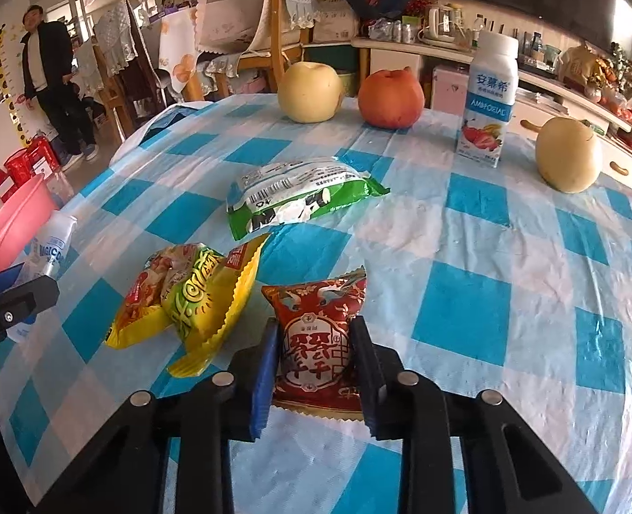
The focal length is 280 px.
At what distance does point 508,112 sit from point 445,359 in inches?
8.83

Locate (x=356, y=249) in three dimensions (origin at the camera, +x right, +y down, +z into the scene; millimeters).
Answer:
(26, -5, 175)

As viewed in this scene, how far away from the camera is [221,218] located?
0.680 feet

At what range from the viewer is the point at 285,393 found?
0.314 ft

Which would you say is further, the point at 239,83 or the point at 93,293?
the point at 239,83

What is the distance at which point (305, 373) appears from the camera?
0.320 ft

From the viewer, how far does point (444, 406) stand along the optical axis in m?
0.061

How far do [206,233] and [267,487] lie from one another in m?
0.171

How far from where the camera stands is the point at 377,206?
20.1cm

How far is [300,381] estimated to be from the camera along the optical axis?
3.79 inches

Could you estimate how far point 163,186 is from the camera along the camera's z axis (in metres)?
0.253

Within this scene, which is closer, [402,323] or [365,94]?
[402,323]

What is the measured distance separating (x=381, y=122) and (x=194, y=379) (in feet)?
0.966

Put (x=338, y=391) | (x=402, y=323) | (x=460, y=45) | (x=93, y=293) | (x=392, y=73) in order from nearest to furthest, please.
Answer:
(x=338, y=391), (x=402, y=323), (x=93, y=293), (x=392, y=73), (x=460, y=45)

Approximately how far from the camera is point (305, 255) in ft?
0.575

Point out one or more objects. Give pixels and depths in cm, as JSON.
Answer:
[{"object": "shiny cloth", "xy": [526, 249], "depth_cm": 16.1}]

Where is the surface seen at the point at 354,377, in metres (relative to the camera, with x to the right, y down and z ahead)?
(0.014, 0.043, 0.094)

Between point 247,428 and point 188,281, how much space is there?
0.082 m
